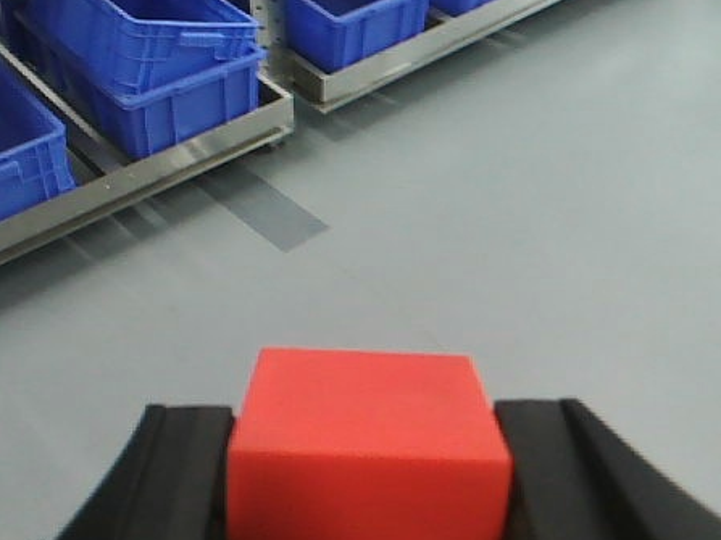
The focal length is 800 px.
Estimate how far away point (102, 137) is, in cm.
249.4
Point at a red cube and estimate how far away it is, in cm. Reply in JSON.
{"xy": [368, 463], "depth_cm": 9.2}
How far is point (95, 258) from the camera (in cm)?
164.2
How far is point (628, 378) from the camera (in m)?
1.374
